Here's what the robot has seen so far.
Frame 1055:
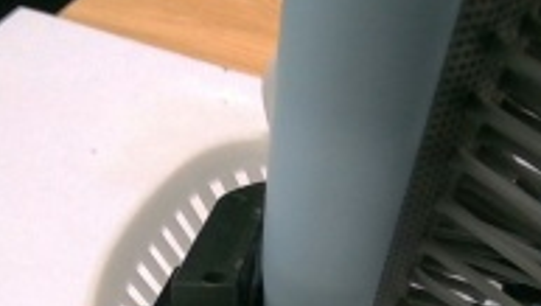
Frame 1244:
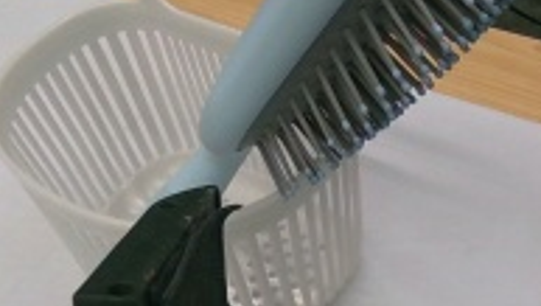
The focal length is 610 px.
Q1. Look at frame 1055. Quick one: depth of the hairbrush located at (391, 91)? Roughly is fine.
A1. 2 in

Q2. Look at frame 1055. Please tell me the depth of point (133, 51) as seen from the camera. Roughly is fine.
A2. 16 in

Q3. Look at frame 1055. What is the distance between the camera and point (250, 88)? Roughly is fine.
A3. 14 in

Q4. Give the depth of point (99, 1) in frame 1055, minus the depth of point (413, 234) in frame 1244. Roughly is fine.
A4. 9 in

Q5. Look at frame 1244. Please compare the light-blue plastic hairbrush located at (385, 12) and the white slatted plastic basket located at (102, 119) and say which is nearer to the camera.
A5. the light-blue plastic hairbrush

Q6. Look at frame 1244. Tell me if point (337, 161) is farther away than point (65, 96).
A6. no

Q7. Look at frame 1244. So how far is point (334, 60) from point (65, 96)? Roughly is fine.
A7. 6 in

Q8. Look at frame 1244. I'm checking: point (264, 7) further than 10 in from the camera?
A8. no

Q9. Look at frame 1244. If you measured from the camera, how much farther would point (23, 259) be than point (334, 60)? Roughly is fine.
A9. 6 in

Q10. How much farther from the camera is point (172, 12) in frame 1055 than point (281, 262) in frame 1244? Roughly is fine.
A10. 10 in

